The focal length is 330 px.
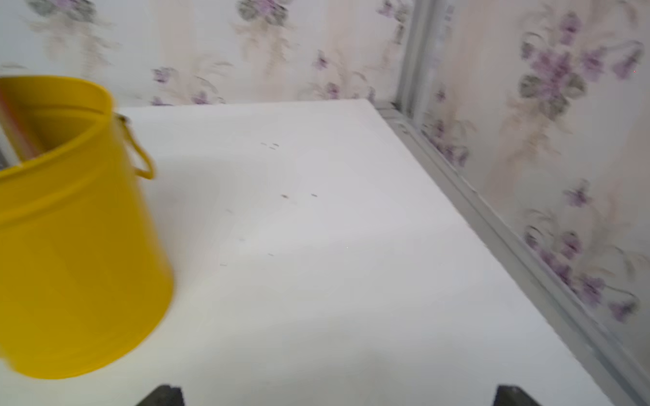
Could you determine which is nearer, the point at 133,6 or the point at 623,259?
the point at 623,259

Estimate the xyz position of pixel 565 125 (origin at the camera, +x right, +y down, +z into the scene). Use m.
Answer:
(0.225, -0.068, 0.303)

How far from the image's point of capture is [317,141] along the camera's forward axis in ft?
1.32

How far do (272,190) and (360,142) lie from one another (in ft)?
0.47

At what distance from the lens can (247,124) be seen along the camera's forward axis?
42.5 cm

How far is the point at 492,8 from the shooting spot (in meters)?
0.37

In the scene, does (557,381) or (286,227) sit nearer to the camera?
(557,381)

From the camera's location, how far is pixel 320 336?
20.6 cm

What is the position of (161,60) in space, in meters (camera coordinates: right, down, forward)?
(-0.219, -0.177, 0.447)

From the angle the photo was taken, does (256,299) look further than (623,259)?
No

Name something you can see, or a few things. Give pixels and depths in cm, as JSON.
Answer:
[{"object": "yellow cup", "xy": [14, 257], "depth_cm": 14.2}]

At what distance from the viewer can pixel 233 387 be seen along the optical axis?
0.585ft

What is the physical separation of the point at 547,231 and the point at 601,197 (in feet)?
0.20

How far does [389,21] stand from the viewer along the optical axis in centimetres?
49.9

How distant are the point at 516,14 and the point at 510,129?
10.9 cm

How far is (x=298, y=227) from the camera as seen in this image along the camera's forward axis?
0.28 metres

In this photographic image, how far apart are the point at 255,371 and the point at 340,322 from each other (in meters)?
0.06

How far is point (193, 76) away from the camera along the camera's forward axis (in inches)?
18.38
